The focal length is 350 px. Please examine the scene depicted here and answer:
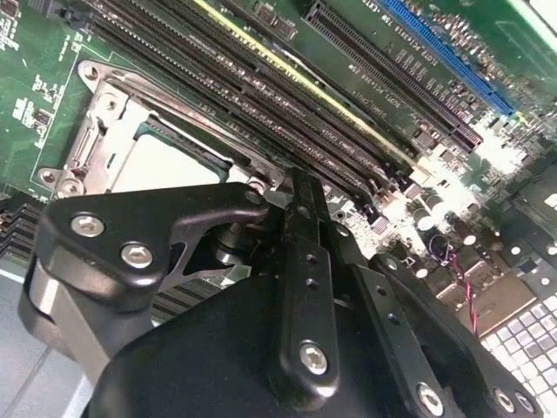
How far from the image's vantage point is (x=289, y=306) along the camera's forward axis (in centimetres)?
7.2

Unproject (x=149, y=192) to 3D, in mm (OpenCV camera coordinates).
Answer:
(-34, -4, 90)

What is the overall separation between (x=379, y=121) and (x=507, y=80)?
0.049m

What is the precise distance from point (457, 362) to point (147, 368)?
0.248 ft

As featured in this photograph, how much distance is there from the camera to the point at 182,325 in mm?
66

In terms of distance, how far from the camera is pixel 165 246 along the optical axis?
76mm

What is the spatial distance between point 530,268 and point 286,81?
0.143 m

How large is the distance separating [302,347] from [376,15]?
0.405 feet

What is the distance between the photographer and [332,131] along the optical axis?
0.150 metres

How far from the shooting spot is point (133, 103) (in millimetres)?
140

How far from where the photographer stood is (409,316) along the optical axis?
10.2 centimetres

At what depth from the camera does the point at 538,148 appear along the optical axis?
159 mm

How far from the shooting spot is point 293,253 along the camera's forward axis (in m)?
0.091

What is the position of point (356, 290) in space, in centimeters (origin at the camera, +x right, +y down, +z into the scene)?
(2.1, 2.2, 9.1)

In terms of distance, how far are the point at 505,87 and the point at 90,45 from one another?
0.504 feet

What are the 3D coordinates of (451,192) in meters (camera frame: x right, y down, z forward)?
(0.086, -0.008, 0.170)

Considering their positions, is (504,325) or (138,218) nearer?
(138,218)

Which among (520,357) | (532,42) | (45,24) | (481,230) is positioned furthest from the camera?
(481,230)

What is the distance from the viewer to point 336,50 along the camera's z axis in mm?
136

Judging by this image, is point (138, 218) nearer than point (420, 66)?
Yes

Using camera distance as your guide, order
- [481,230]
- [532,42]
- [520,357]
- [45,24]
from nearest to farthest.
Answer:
[532,42]
[45,24]
[520,357]
[481,230]

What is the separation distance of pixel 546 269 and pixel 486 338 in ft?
0.141
